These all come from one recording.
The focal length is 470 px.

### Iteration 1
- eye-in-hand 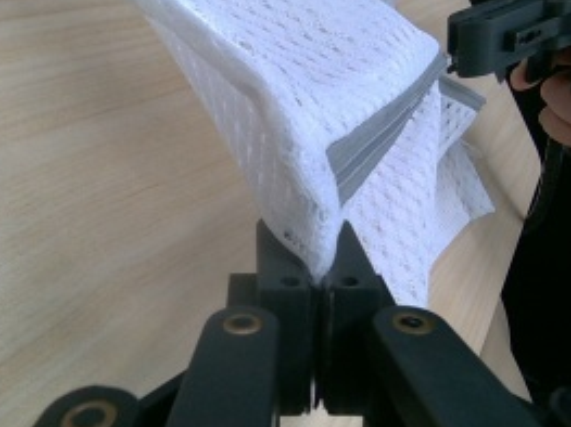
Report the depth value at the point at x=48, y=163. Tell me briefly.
The camera is separated from the point at x=48, y=163 by 118mm.
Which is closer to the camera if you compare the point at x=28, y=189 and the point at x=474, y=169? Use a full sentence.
Measured from the camera, the closer of the point at x=28, y=189 and the point at x=474, y=169 is the point at x=28, y=189.
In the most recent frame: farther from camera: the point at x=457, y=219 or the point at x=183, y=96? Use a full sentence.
Of the point at x=457, y=219 and the point at x=183, y=96, the one with the larger depth is the point at x=457, y=219.
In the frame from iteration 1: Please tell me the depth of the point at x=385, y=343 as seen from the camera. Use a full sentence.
From where the picture was taken, the point at x=385, y=343 is about 67mm away.

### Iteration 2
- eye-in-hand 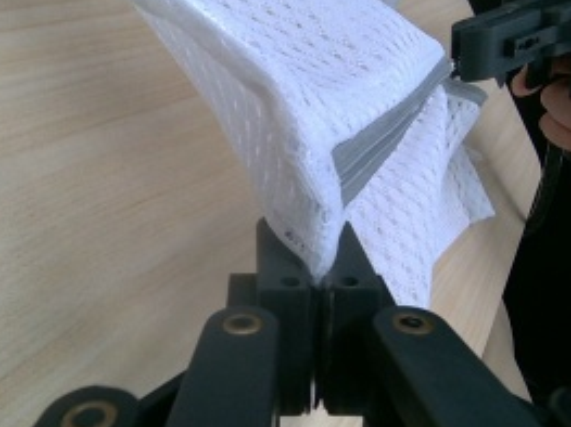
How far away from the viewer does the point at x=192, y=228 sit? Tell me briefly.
The point at x=192, y=228 appears at a camera distance of 148mm.
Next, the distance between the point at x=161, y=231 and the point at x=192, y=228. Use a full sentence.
The distance separating the point at x=161, y=231 and the point at x=192, y=228 is roughly 12mm.
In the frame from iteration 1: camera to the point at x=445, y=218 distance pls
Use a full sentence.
From where the picture was taken, the point at x=445, y=218 is about 296mm away.
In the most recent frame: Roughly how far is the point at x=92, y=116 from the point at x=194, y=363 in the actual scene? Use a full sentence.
The point at x=194, y=363 lies at a distance from the point at x=92, y=116 of about 94mm.
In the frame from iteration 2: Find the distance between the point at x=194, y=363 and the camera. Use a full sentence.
The distance from the camera to the point at x=194, y=363 is 61mm.
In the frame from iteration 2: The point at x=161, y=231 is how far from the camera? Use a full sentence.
Along the camera's viewing axis, the point at x=161, y=231 is 139mm out.
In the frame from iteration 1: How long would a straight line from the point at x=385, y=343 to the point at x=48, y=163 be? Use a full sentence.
The distance separating the point at x=385, y=343 and the point at x=48, y=163 is roughly 96mm.
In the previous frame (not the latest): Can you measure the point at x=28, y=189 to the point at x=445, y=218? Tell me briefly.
Straight-line distance, the point at x=28, y=189 to the point at x=445, y=218: 245mm.
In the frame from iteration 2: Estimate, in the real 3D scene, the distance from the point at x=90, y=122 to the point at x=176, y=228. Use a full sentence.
From the point at x=90, y=122 to the point at x=176, y=228 it is 40mm.
